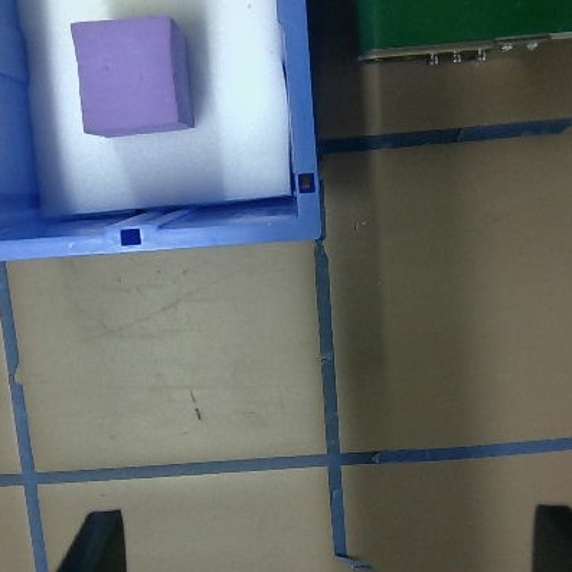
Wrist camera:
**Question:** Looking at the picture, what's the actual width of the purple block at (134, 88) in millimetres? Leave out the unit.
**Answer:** 66

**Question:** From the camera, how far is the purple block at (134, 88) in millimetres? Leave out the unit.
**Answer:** 394

